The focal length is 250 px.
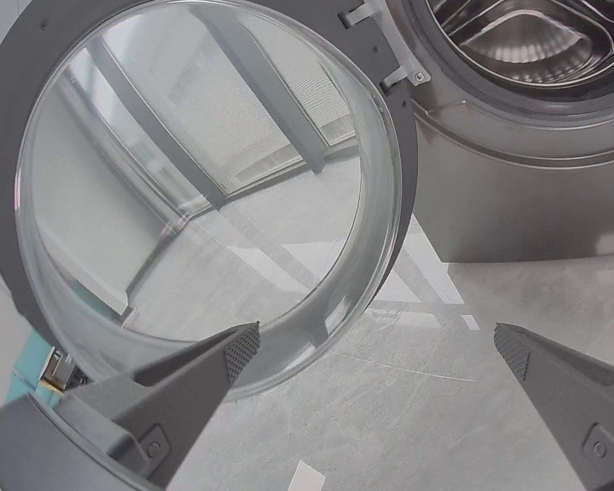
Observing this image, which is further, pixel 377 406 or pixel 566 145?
pixel 377 406

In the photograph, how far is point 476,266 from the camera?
0.462 m

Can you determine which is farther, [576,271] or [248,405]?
[248,405]

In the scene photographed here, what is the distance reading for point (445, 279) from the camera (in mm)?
504

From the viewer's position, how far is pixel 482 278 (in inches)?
17.30

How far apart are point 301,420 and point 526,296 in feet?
1.756

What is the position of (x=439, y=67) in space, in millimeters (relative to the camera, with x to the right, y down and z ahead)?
(140, -195, 209)

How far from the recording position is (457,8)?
28.8cm

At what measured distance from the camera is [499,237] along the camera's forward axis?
364 mm

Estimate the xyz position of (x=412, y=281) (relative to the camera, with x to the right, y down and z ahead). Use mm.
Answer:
(242, 91, 565)

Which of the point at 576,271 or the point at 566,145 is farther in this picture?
the point at 576,271

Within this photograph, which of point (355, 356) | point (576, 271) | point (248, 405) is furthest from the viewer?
point (248, 405)

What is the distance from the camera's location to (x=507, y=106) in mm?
199

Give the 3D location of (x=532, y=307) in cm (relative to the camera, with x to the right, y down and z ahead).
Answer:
(38.3, 13.1, 33.5)

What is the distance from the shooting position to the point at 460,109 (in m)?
0.235

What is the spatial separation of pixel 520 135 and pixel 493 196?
0.365ft

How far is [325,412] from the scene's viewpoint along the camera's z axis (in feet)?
1.665

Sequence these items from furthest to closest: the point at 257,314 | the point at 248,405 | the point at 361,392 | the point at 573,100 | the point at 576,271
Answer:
the point at 257,314 → the point at 248,405 → the point at 361,392 → the point at 576,271 → the point at 573,100

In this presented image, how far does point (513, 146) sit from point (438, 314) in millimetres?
358

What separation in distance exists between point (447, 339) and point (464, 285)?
120 mm

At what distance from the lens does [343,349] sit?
0.584 m

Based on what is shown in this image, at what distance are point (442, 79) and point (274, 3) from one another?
0.649ft

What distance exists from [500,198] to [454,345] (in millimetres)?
283
